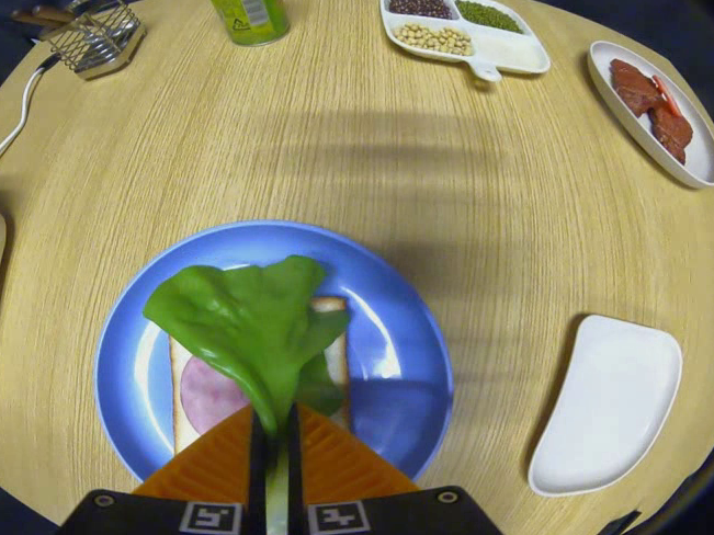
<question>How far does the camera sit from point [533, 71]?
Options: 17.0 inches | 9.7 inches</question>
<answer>9.7 inches</answer>
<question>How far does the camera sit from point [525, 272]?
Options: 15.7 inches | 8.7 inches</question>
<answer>8.7 inches</answer>
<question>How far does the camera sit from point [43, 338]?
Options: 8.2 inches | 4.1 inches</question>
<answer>8.2 inches</answer>
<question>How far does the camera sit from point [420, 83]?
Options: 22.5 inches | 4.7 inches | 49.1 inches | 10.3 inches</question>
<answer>10.3 inches</answer>
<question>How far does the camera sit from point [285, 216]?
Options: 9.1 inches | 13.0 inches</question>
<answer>9.1 inches</answer>
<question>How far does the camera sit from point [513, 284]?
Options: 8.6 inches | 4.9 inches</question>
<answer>8.6 inches</answer>
